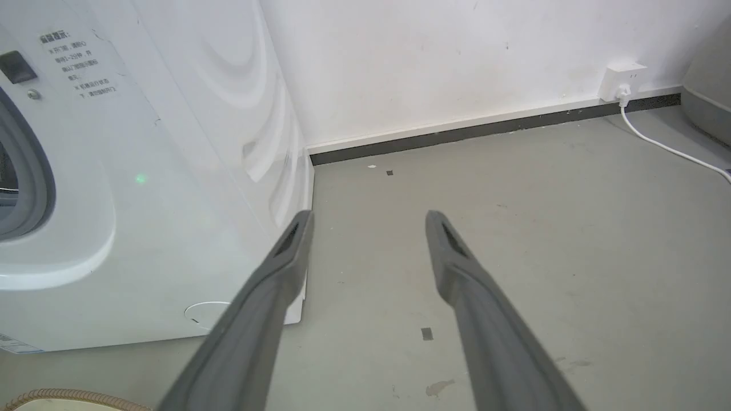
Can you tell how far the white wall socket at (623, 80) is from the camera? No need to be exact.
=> approx. 72 centimetres
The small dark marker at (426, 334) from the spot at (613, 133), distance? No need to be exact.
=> approx. 77 centimetres
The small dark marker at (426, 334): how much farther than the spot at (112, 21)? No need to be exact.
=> approx. 29 centimetres
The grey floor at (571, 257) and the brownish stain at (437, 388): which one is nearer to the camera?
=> the brownish stain
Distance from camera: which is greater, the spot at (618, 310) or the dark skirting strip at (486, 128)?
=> the dark skirting strip at (486, 128)
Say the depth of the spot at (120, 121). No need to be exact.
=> approx. 22 centimetres
